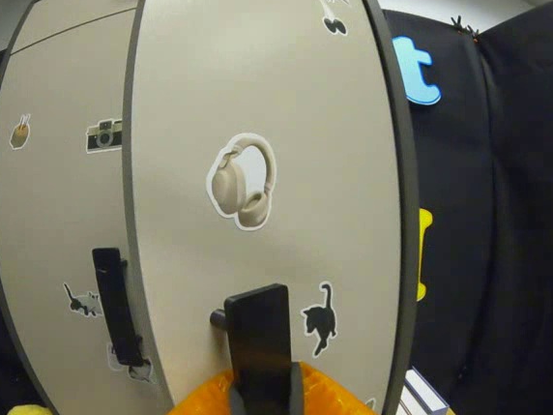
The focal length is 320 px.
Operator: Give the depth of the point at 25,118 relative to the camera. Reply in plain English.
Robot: In camera coordinates, the point at 25,118 has a depth of 26.7 cm.
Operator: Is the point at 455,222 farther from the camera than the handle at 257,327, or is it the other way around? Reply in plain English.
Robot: Of the pair the point at 455,222 and the handle at 257,327, the one farther out is the point at 455,222.
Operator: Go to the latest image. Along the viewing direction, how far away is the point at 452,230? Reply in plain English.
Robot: The camera sees the point at 452,230 at a depth of 71.3 cm.
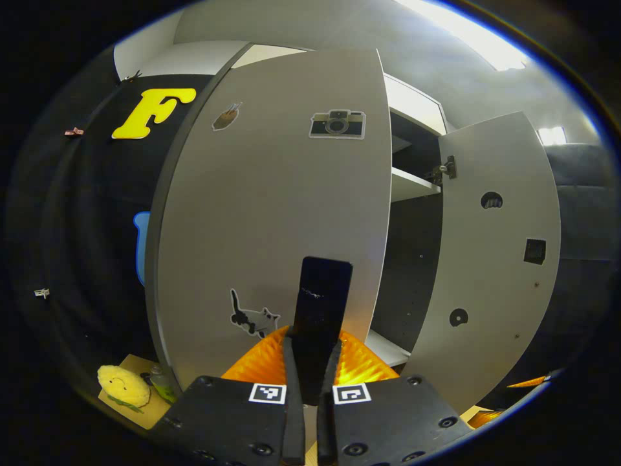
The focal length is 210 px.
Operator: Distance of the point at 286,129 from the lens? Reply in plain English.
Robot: The picture puts the point at 286,129 at a depth of 18.5 cm.
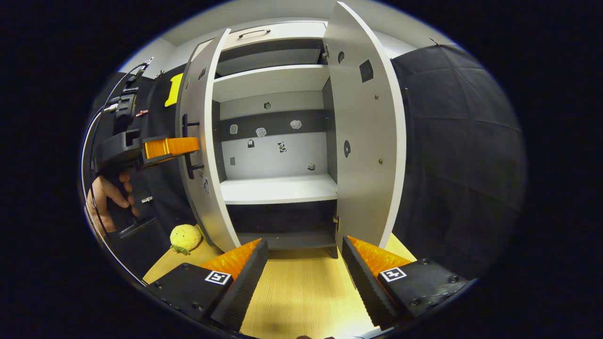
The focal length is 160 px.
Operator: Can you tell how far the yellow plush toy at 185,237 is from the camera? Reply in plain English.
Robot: From the lens, the yellow plush toy at 185,237 is about 47.6 cm away.
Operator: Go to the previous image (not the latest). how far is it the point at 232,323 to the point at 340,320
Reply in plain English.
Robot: From the point at 232,323 to the point at 340,320 it is 10.4 cm.
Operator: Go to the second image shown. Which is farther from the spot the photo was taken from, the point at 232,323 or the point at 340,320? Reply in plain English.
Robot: Between the point at 232,323 and the point at 340,320, the more distant from the lens is the point at 232,323.
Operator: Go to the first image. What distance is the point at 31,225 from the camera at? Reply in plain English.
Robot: The picture puts the point at 31,225 at a depth of 26.6 cm.
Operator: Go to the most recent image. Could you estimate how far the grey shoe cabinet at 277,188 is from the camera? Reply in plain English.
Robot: The distance between the lens and the grey shoe cabinet at 277,188 is 51.7 cm.
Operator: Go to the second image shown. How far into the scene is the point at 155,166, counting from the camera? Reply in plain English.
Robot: Relative to the camera, the point at 155,166 sits at a depth of 40.0 cm.
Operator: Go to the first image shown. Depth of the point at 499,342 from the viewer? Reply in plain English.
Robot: Looking through the camera, the point at 499,342 is about 65.4 cm away.
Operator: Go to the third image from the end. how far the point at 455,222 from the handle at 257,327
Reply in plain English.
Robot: The actual distance between the point at 455,222 and the handle at 257,327 is close to 76.1 cm.
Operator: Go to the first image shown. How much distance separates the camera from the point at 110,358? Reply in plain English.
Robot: The point at 110,358 sits 27.2 cm from the camera.
